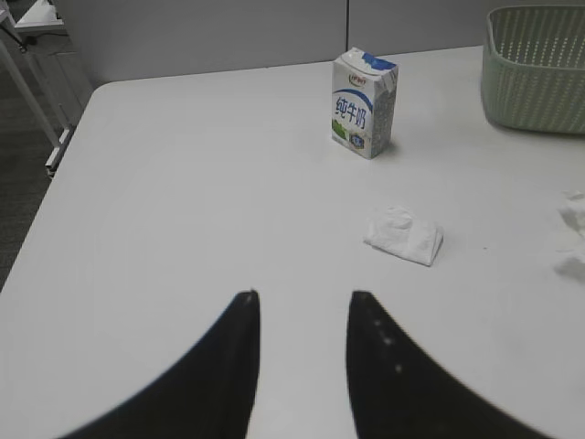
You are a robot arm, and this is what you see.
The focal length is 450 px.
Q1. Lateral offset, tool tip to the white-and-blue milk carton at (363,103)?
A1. right by 6.8 centimetres

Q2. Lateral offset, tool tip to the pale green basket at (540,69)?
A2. right by 24.3 centimetres

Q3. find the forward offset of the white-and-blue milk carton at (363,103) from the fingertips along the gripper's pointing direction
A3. 37.0 centimetres

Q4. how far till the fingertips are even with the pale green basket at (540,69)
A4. 37.2 centimetres

